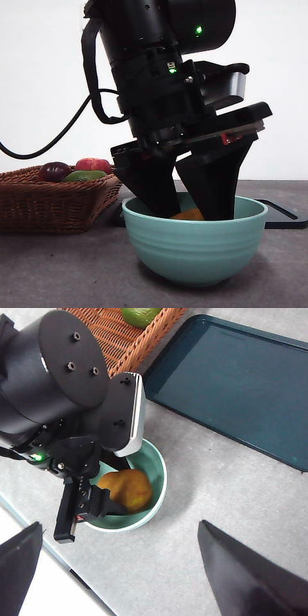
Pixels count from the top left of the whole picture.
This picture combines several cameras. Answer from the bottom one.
Question: Determine the displacement, expressed in the gripper frame, that brings the fingertips to the flat dark tray at pixel (243, 379).
1: right: 17 centimetres, down: 3 centimetres and forward: 30 centimetres 2: left: 17 centimetres, down: 3 centimetres and forward: 30 centimetres 3: right: 17 centimetres, up: 3 centimetres and forward: 30 centimetres 4: left: 17 centimetres, up: 3 centimetres and forward: 30 centimetres
Answer: 3

Question: Lateral offset, tool tip to the bowl at pixel (159, 469)?
1: right: 5 centimetres 2: left: 5 centimetres
Answer: 1

Question: How far must the jaws travel forward to reach the level of the bowl at pixel (159, 469)?
1: 21 centimetres 2: 10 centimetres
Answer: 1

